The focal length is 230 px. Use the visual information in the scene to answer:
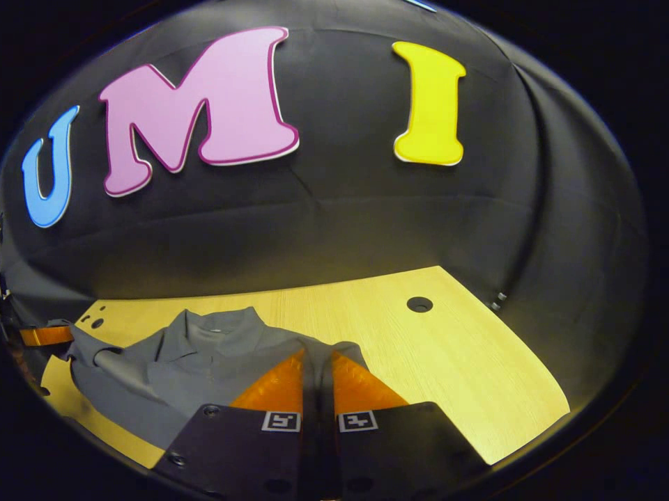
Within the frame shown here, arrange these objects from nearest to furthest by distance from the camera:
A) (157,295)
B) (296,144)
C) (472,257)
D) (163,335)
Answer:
(296,144) → (163,335) → (157,295) → (472,257)

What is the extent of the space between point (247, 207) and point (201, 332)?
28.7 cm

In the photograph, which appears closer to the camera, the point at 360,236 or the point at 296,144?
the point at 296,144

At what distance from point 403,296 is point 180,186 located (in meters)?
0.492

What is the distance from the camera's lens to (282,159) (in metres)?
0.304

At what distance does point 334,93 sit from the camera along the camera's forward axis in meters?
0.252

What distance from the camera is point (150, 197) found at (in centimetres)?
27.3

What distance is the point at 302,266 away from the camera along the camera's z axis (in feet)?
1.492

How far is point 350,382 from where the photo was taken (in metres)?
0.098

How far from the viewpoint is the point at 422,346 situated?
1.070ft

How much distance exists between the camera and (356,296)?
47.2 centimetres

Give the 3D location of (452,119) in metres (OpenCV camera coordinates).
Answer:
(0.227, -0.277, 0.304)

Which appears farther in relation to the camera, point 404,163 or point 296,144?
point 404,163

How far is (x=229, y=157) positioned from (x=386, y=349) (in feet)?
1.386

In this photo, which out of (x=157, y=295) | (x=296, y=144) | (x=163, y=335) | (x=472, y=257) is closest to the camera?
(x=296, y=144)

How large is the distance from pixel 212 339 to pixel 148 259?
0.238 metres

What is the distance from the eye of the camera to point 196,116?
0.717ft

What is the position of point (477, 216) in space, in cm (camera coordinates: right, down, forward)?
(35.7, -9.7, 47.0)

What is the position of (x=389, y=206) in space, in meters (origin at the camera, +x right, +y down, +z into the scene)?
(0.105, -0.094, 0.405)

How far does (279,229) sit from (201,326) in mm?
274

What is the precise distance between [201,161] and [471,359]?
1.834ft

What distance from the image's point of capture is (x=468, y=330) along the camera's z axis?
34.0cm

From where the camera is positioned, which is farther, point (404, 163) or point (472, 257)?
point (472, 257)
